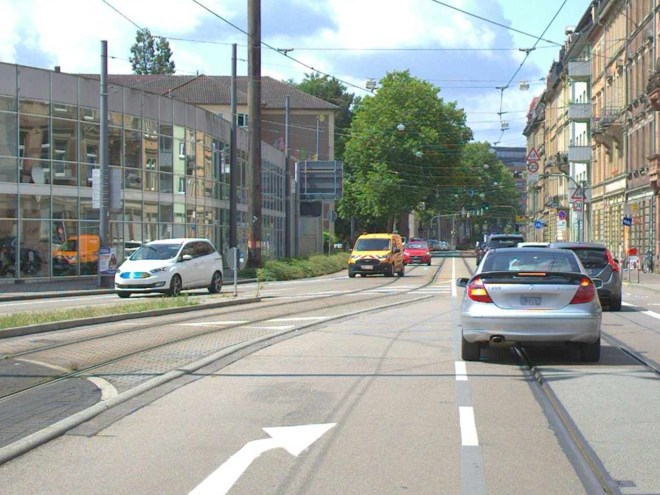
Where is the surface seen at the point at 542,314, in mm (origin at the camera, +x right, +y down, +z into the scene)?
(2477, 776, 20890)

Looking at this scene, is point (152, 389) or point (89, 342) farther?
point (89, 342)

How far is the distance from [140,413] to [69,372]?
5627mm

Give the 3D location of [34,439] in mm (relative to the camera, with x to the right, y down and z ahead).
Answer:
(-2242, 1447, 13691)

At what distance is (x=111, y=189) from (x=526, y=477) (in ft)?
155

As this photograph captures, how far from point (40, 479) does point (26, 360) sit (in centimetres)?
1177

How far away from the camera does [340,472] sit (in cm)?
1194

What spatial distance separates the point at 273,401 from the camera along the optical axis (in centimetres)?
1708

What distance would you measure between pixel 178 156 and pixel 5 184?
1400cm

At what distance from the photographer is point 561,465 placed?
12556 mm

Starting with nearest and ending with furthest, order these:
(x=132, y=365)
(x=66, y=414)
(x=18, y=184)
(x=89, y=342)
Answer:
(x=66, y=414)
(x=132, y=365)
(x=89, y=342)
(x=18, y=184)

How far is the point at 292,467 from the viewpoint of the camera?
39.9ft

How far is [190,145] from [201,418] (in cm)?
5800

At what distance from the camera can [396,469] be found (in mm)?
12222

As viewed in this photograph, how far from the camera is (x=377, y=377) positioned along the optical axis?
20084mm

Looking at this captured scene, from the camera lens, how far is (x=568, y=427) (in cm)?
1492

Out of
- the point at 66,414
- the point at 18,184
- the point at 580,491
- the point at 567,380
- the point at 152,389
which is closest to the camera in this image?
the point at 580,491

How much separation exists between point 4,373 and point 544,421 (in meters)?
7.64

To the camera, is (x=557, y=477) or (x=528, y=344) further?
(x=528, y=344)

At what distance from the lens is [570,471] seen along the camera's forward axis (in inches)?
479

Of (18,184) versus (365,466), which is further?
(18,184)

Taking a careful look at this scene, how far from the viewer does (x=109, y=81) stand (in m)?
64.1

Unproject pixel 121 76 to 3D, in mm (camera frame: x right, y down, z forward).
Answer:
(-6658, -5453, 57709)
